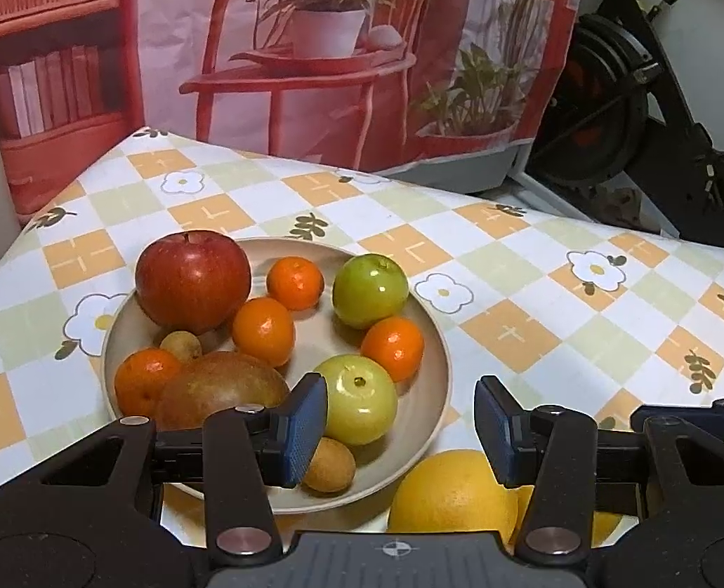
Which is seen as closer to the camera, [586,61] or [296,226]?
[296,226]

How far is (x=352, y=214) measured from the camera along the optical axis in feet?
1.45

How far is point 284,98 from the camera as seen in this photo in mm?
818

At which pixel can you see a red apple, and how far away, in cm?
[192, 279], 27.6 cm

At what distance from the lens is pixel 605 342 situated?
364 millimetres

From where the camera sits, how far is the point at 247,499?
0.07 metres

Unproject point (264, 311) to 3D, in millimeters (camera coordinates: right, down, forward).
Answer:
(-54, 10, 290)

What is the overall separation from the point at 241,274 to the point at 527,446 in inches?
8.86

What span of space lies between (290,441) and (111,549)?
0.175ft

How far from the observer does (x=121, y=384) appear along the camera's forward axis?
24.2 centimetres

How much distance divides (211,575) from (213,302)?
0.24 meters

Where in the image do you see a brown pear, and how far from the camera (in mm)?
(222, 387), 218 mm

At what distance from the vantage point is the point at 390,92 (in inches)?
37.31

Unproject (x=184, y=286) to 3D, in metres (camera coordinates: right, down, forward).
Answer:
(-0.097, -0.003, 0.275)

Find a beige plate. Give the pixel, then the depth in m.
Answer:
(441, 370), 0.296 m

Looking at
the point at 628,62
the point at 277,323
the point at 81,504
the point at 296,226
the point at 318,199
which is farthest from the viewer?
the point at 628,62

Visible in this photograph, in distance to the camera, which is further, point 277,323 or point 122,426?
point 277,323

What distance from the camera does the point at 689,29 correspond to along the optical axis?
1.17 meters

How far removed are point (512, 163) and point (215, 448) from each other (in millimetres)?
1399

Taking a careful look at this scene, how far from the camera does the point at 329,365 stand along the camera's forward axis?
0.26m

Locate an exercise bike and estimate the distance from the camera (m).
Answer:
(685, 119), 1.068 m
